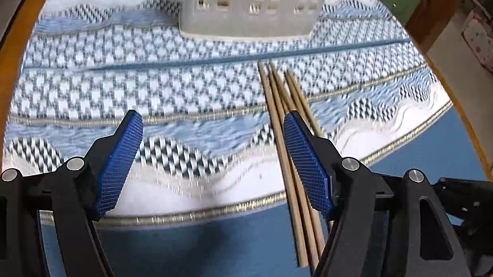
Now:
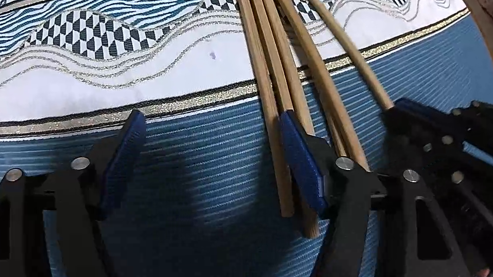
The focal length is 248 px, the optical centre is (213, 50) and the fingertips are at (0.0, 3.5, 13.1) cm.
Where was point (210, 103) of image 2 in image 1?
[258, 206]
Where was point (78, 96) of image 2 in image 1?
[173, 203]
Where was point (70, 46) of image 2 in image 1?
[162, 166]
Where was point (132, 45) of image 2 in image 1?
[209, 170]
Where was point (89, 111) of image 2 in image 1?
[182, 212]
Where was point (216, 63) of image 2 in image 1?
[262, 181]
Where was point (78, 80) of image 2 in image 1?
[172, 192]
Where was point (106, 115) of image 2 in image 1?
[193, 215]
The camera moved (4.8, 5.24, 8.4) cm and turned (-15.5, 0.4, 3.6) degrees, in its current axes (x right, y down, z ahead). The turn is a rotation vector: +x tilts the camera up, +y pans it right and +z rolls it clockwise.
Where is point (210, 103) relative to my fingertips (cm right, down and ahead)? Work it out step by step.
In image 1: (258, 206)
Lens distortion: too large to triangulate
Depth ≈ 13.3 cm
Right of the camera = (x - centre x) · depth / focal length = (210 - 213) · 13.3 / 248 = -0.2 cm
Down from the camera = (y - centre y) · depth / focal length = (103 - 50) · 13.3 / 248 = 2.8 cm
From the fingertips = (right, down, depth) - fingertips = (-0.2, 2.8, 13.3) - (0.0, 3.5, 13.1) = (-0.2, -0.7, 0.2) cm
Would the fingertips close on that exact spot? yes
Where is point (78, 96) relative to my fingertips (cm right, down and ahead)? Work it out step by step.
In image 1: (173, 203)
Lens distortion: too large to triangulate
Depth ≈ 12.5 cm
Right of the camera ≈ -7.7 cm
Down from the camera ≈ 2.6 cm
From the fingertips = (right, down, depth) - fingertips = (-7.7, 2.6, 12.5) - (0.0, 3.5, 13.1) = (-7.7, -0.9, -0.6) cm
Would the fingertips close on that exact spot? no
